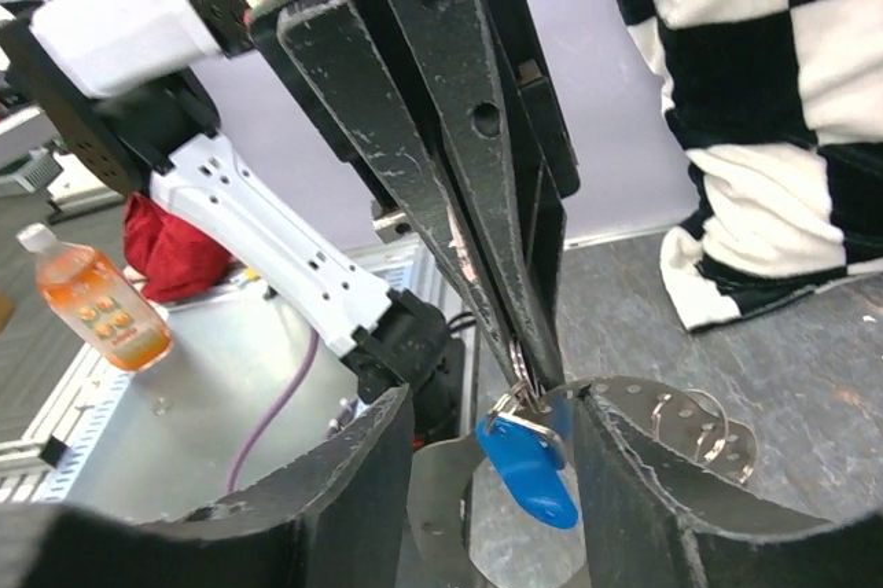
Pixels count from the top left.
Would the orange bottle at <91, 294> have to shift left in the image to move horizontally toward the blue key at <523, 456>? no
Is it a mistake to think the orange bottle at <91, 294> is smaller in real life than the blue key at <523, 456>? yes
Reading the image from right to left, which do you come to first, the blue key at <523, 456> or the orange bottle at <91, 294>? the blue key
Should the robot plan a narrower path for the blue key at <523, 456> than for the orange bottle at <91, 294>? yes
